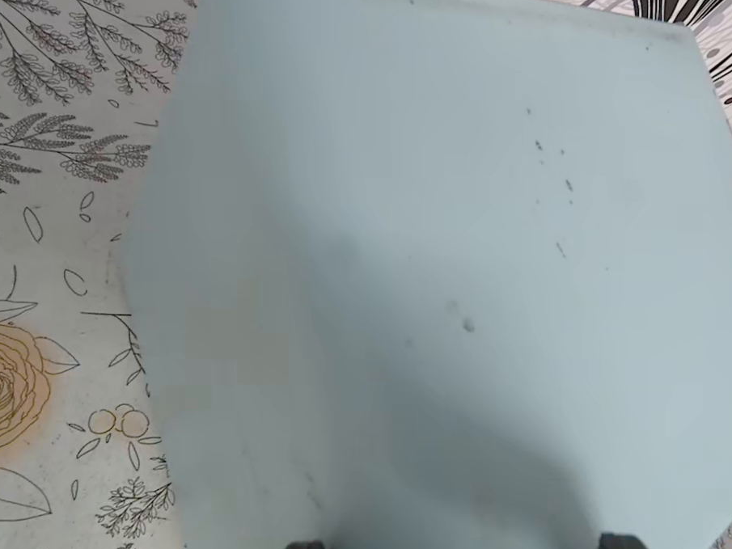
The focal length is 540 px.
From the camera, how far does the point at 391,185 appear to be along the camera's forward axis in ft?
0.313

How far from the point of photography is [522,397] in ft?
0.305

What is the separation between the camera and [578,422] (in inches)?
3.84

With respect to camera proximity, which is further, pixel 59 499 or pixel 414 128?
pixel 59 499

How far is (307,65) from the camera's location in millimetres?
96

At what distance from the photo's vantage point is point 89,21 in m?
0.254

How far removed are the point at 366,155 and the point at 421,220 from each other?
0.014 meters

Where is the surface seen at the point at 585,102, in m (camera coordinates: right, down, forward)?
(0.056, -0.041, 0.131)

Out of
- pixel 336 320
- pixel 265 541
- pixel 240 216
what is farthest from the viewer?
pixel 265 541

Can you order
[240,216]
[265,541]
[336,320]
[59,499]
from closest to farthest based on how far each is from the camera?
[336,320] < [240,216] < [265,541] < [59,499]

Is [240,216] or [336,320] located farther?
[240,216]

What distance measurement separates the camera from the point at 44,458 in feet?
0.680

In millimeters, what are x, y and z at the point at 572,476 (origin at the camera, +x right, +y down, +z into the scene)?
(37, 33, 93)

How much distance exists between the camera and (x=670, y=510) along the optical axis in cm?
10.3

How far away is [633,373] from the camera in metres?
0.110

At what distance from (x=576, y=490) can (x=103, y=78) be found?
9.56 inches

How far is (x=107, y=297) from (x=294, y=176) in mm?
162

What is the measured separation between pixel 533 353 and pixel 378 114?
0.050 metres

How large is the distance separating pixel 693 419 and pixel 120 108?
242mm

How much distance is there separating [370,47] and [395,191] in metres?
0.028

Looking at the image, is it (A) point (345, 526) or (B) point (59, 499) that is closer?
(A) point (345, 526)

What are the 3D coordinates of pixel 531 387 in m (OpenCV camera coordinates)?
(0.030, 0.019, 0.095)

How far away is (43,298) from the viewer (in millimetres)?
219
